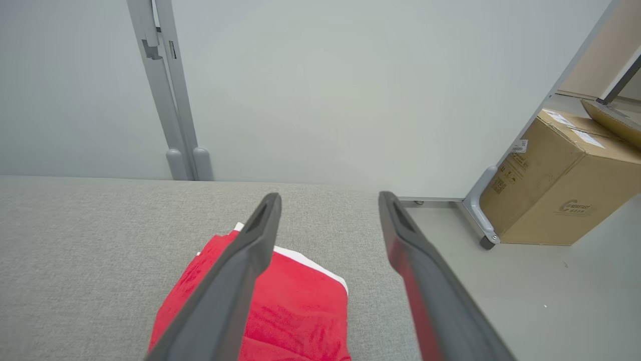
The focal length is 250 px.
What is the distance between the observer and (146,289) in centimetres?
23.3

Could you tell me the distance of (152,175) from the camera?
25.39 inches

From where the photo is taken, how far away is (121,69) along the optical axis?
47.2cm

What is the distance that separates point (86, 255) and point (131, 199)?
8.3cm

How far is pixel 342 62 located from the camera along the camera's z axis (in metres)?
0.521

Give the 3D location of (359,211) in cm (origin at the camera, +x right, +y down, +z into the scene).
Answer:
(5.7, 4.9, 36.3)

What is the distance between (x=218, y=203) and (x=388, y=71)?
44.7 cm

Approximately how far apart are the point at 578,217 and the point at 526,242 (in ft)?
0.532

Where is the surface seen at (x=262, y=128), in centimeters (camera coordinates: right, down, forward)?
(-14.2, -12.4, 60.4)

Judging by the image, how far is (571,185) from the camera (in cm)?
63.6

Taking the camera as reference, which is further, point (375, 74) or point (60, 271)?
point (375, 74)

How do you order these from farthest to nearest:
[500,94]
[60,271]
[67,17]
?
[500,94]
[67,17]
[60,271]

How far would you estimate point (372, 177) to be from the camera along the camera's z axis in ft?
2.452

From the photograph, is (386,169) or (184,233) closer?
(184,233)

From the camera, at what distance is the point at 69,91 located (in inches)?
18.86

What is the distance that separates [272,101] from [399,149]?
0.363 meters

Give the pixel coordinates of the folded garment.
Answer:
(300, 311)

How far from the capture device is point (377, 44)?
1.654 ft
